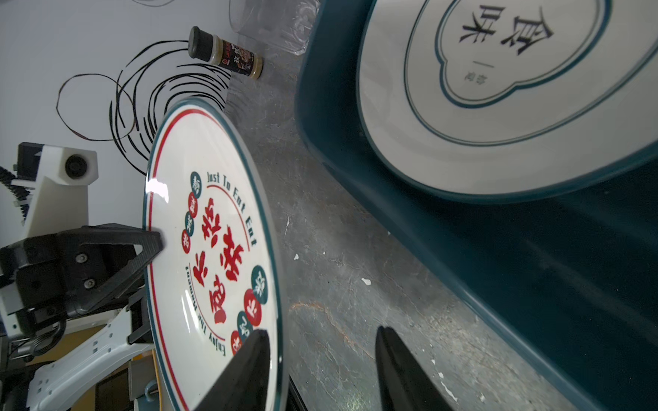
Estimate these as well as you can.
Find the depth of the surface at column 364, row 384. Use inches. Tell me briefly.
10.0 inches, roughly.
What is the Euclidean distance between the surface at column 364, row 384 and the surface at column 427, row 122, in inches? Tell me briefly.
Around 9.2 inches, point to point.
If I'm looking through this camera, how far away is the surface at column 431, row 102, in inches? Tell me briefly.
Approximately 7.0 inches.
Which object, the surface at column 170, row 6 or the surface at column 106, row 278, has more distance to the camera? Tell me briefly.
I'd go with the surface at column 170, row 6.
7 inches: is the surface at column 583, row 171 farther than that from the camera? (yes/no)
No.
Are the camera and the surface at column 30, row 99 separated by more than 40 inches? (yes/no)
No.
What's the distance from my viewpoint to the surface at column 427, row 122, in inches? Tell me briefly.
About 7.0 inches.
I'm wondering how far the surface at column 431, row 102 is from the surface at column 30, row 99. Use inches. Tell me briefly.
Close to 25.2 inches.
